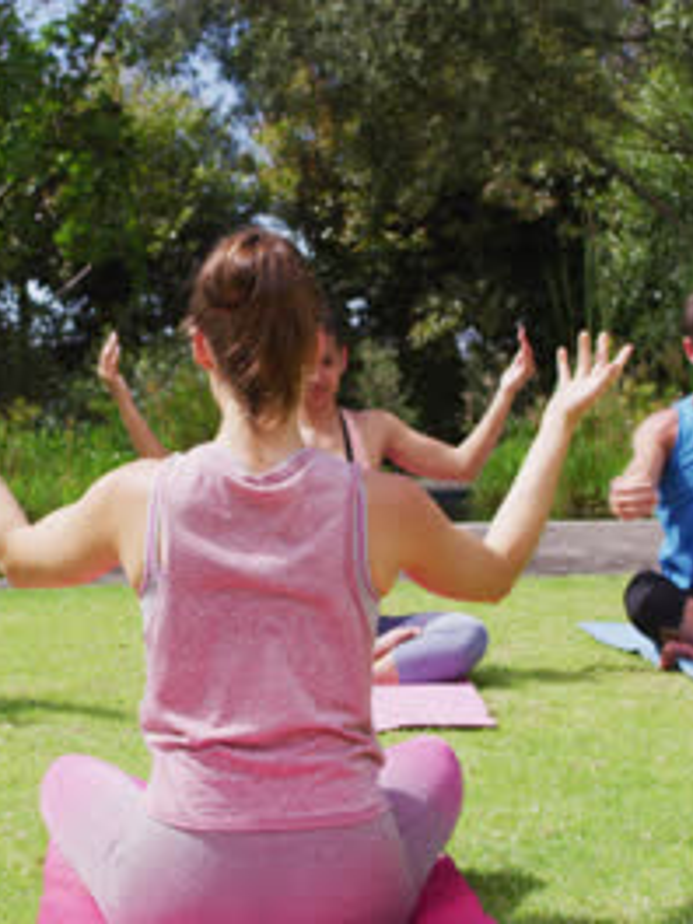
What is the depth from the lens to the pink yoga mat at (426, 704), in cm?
452.3
